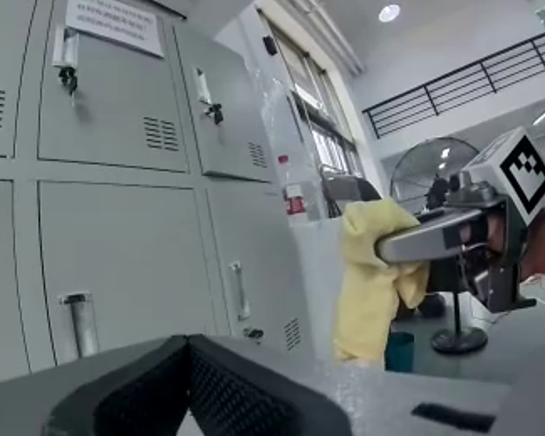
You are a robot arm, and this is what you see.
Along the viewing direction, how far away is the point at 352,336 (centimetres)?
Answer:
about 26.4 centimetres
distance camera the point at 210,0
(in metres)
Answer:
about 1.255 metres
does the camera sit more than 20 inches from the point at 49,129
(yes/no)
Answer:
no
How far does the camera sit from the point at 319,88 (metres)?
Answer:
about 4.690 metres
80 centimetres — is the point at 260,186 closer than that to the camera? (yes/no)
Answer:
yes
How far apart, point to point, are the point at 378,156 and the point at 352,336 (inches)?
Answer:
about 242.0 inches
